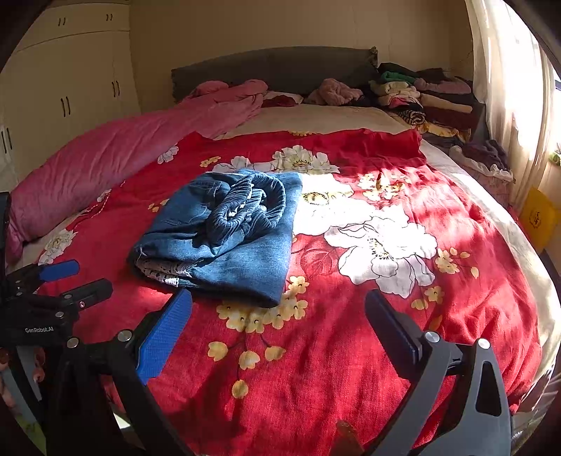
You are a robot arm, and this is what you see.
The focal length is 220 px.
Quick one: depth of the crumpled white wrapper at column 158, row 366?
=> No crumpled white wrapper in view, so I can't say.
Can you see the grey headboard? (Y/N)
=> Y.
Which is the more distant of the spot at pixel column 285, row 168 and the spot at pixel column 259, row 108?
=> The spot at pixel column 259, row 108, by depth.
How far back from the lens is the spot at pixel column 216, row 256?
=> I'd estimate 8.9 inches.
